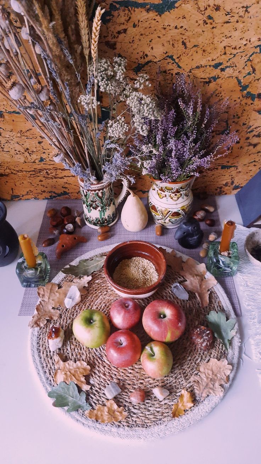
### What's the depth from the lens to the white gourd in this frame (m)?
1.038

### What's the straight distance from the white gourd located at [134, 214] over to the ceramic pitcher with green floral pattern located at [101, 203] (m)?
0.074

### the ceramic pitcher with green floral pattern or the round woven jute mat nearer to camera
round woven jute mat

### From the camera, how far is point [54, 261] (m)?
1.029

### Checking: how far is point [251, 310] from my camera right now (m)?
0.948

